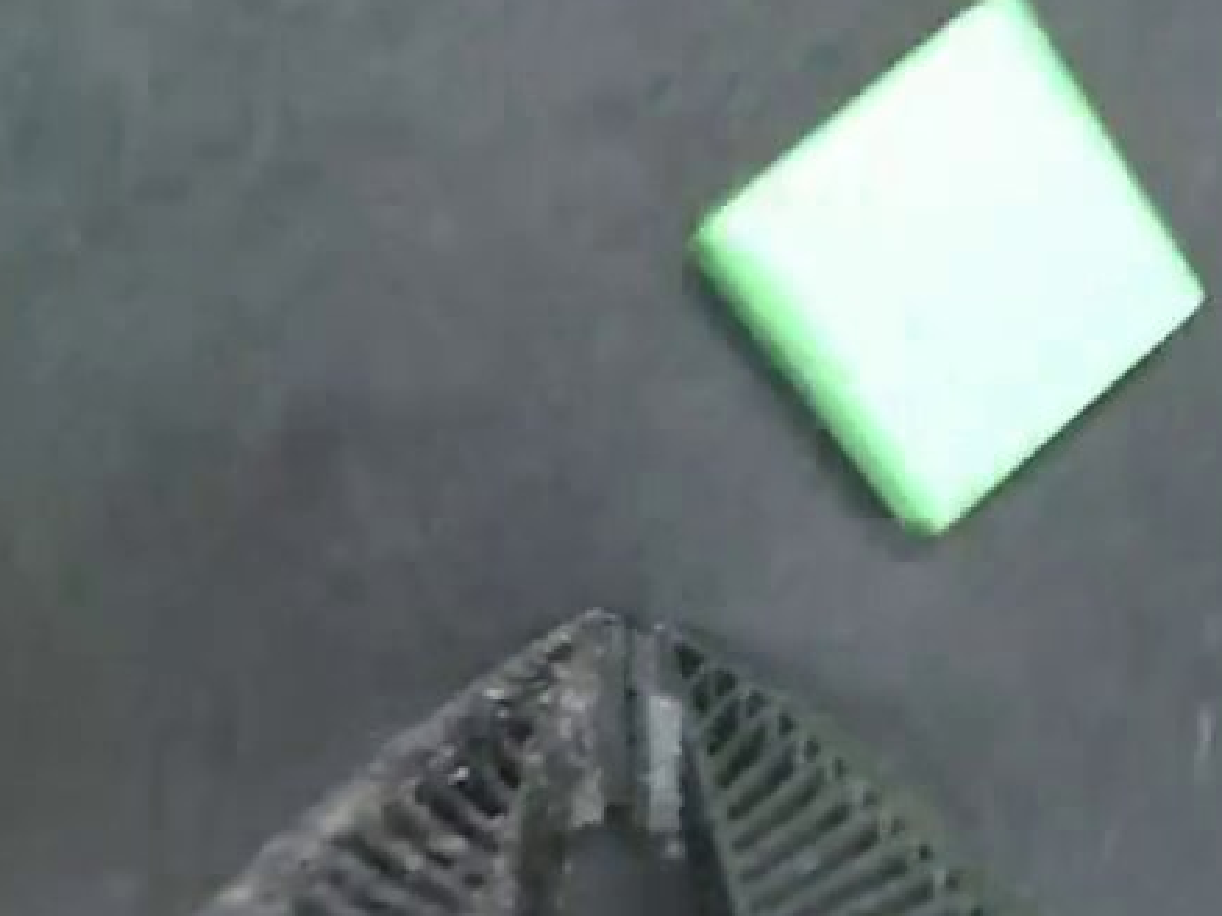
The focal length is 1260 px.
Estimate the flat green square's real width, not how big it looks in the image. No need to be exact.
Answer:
Roughly 4 cm.
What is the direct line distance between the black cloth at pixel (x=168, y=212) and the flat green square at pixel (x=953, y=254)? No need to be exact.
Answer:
Roughly 7 cm.
